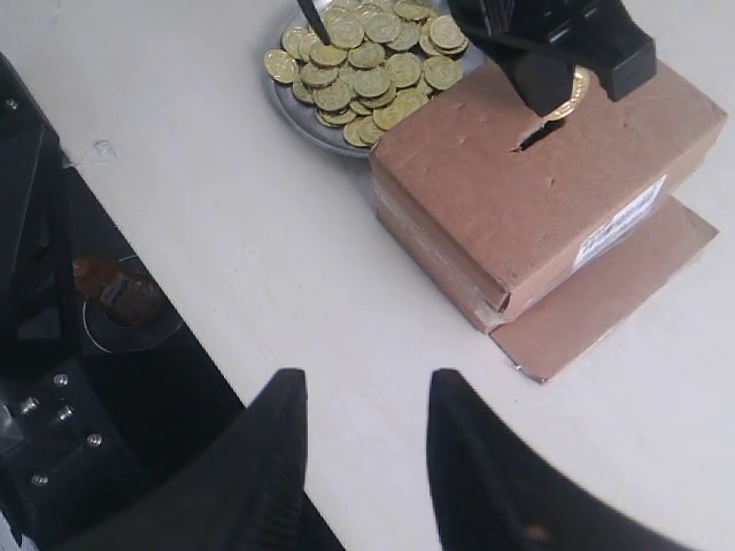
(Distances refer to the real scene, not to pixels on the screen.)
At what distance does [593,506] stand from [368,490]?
343mm

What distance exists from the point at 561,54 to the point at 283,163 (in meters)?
0.26

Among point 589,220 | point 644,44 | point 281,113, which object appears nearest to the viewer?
point 644,44

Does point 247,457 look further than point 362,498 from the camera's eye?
No

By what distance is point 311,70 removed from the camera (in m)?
0.51

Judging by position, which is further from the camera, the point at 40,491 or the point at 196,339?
the point at 196,339

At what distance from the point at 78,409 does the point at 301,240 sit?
0.20 metres

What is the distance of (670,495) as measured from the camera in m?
0.37

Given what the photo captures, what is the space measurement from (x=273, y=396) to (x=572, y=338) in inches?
13.95

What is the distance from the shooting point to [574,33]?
279mm

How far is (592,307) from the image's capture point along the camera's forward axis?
41.8 cm

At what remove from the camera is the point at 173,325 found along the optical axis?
476 millimetres

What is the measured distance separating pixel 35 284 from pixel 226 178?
177 millimetres

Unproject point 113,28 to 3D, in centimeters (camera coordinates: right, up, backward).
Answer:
(-24.4, 21.8, -55.2)

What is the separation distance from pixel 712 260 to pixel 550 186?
179 millimetres

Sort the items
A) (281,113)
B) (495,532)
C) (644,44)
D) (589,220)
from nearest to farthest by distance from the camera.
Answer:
(495,532), (644,44), (589,220), (281,113)

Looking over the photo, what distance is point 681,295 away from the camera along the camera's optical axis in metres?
0.42

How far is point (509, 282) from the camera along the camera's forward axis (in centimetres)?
32.7

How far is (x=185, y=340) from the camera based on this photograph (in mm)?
457

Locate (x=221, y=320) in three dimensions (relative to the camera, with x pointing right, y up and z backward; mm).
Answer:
(-111, -52, -438)

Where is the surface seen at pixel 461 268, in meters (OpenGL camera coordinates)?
(0.061, -0.009, -0.359)

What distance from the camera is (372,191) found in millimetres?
473
